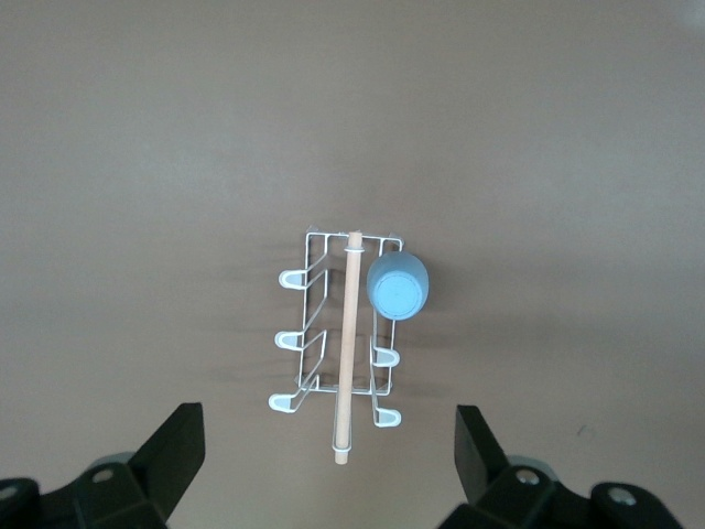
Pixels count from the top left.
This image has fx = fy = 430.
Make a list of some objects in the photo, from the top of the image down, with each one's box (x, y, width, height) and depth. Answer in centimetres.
white wire cup rack: [269, 227, 135, 228], 61.2 cm
blue plastic cup: [367, 251, 62, 70], 45.3 cm

